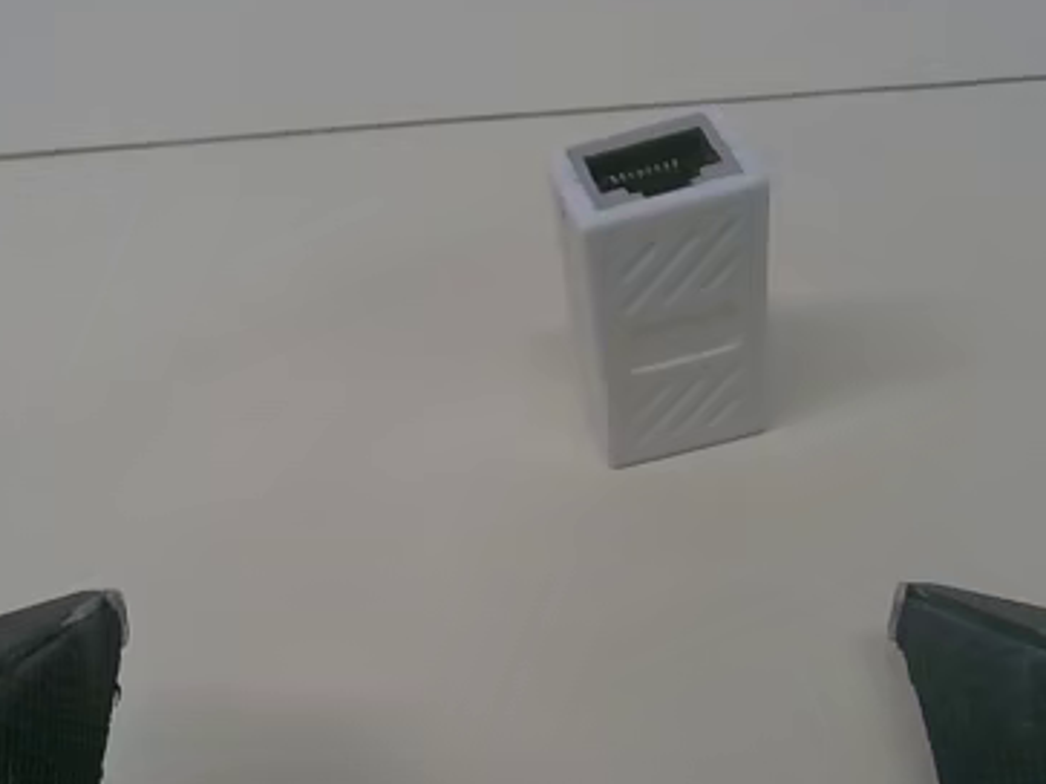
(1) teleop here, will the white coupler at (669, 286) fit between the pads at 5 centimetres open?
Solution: yes
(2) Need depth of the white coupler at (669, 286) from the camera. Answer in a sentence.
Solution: The z-distance from the camera to the white coupler at (669, 286) is 13.1 centimetres.
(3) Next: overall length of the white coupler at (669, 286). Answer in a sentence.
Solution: A ruler laid along the white coupler at (669, 286) would read about 4.1 centimetres.
